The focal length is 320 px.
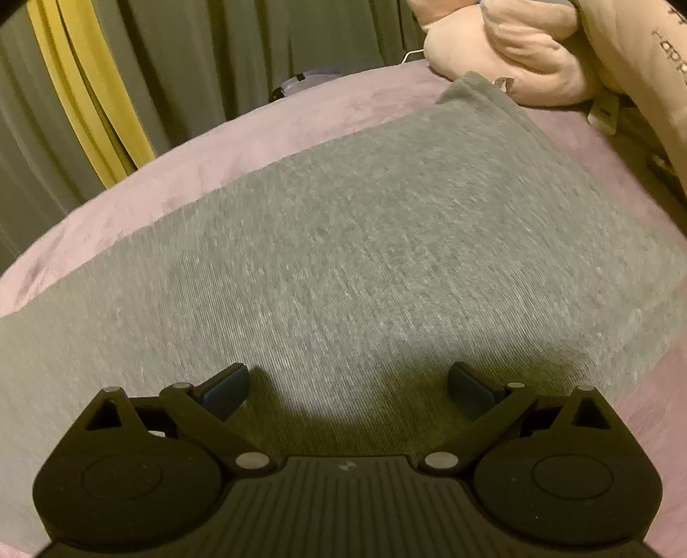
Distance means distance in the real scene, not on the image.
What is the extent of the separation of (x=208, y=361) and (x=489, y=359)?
14.1 centimetres

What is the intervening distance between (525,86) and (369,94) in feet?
0.58

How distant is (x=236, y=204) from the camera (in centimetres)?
20.7

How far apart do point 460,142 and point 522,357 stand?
14.8cm

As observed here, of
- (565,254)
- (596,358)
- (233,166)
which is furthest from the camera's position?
(233,166)

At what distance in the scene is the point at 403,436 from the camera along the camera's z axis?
125 millimetres

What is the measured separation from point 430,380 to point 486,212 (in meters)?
0.10

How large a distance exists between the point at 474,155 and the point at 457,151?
1.2cm

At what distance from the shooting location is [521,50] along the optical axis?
20.5cm

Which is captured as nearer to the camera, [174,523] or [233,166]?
[174,523]

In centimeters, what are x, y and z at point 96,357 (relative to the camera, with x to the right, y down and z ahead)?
(-16.9, 5.2, 16.7)

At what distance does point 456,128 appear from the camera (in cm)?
20.6

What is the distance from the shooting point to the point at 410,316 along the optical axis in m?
0.15

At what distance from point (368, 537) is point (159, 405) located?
0.224 feet

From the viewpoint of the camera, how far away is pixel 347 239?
179mm

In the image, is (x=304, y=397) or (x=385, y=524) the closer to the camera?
(x=385, y=524)

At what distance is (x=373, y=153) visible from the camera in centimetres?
20.6

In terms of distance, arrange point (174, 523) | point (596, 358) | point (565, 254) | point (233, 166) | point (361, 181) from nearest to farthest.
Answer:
point (174, 523) → point (596, 358) → point (565, 254) → point (361, 181) → point (233, 166)

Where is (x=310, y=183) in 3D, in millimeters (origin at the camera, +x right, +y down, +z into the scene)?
(-22, -62, 203)

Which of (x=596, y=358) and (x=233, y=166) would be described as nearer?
(x=596, y=358)

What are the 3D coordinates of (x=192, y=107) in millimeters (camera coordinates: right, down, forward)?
(-449, -509, 780)

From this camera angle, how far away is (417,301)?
0.15m

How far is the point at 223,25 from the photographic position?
2.184 feet
